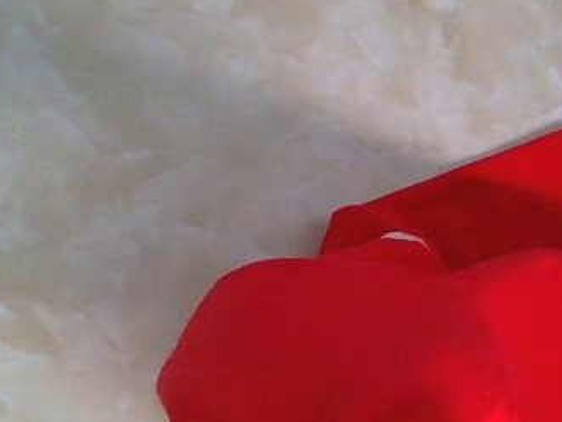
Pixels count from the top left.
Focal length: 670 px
> Kindly provide the distance between the surface at column 484, row 38 and the surface at column 386, row 43.
2.6 inches
> Does the surface at column 386, row 43 sit beyond the 11 inches mark from the camera?
yes
> Could you estimate how far the surface at column 520, row 120 is from the camera?
15.0 inches
